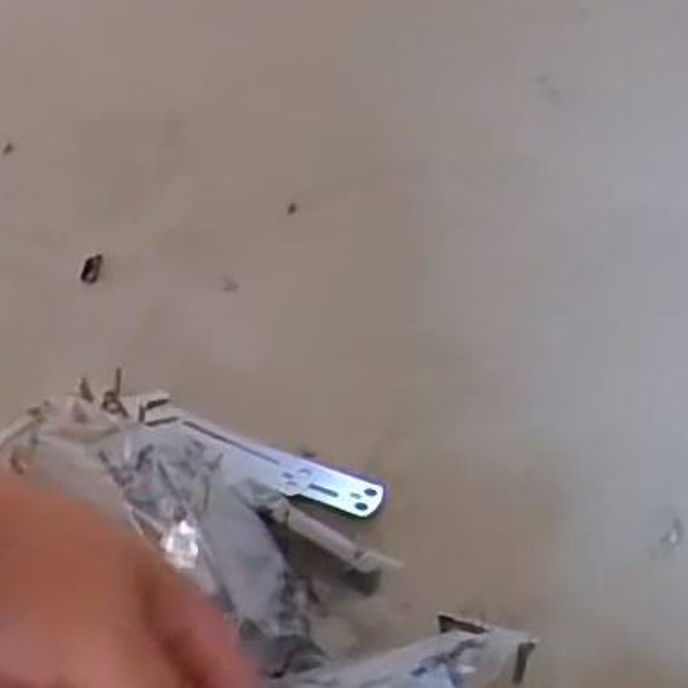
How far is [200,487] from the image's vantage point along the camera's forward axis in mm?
462

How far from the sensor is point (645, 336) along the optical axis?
58.3cm

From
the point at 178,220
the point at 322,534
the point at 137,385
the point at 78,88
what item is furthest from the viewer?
the point at 78,88

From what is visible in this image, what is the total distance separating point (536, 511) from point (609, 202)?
0.23 meters

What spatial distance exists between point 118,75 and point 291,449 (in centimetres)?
34.1

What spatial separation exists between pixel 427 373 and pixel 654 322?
12.7 cm

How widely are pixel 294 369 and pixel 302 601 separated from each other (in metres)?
0.15

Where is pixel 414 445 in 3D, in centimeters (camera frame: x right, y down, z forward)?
(3.5, 5.2, 54.6)

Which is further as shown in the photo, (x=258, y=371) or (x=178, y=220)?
(x=178, y=220)

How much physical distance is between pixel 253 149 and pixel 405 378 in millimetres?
210

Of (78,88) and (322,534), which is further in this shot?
(78,88)

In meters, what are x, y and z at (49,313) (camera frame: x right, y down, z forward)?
(-0.167, -0.017, 0.609)

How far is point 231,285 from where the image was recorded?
61.4 cm

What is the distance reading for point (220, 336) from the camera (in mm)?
593

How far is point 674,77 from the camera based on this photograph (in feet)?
2.49

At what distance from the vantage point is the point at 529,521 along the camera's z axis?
519 mm

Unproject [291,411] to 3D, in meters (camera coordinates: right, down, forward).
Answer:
(-0.028, 0.035, 0.561)

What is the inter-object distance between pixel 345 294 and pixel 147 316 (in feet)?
0.36

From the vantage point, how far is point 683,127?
722 millimetres

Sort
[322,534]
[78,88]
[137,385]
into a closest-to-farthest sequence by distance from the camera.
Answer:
1. [322,534]
2. [137,385]
3. [78,88]

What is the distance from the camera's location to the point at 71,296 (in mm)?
617

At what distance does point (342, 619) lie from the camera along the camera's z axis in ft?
1.56

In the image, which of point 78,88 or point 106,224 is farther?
point 78,88
